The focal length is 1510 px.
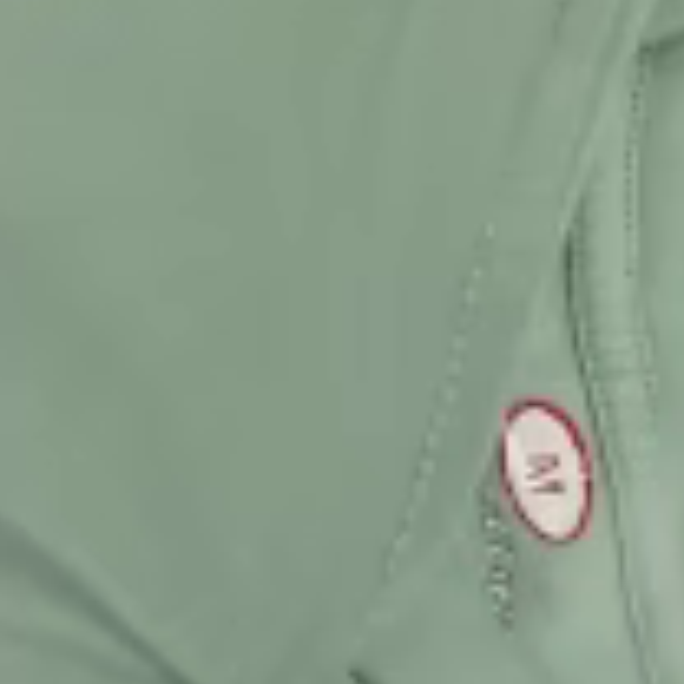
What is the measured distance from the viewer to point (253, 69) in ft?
0.78

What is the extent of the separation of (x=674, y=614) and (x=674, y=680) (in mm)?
11

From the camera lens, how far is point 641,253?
0.784 ft

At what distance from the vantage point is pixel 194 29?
0.24 meters

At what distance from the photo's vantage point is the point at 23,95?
242mm

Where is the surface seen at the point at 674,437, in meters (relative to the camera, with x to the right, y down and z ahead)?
(0.053, 0.016, 0.246)

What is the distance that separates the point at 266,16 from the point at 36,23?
3.8 centimetres

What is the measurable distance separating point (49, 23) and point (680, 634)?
0.14m

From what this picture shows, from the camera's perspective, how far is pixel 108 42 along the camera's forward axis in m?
0.24

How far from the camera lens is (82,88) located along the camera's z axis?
24.1 cm

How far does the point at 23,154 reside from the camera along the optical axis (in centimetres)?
24.2

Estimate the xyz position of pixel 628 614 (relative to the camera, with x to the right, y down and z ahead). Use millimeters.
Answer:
(47, 45, 249)

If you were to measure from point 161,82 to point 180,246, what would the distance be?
0.03 meters

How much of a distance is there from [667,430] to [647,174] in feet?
0.14

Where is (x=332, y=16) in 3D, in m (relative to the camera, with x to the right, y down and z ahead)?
(-0.002, -0.049, 0.235)

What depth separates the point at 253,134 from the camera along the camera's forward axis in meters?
0.24

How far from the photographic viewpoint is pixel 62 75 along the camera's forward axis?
242 millimetres

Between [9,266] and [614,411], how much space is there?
99 mm
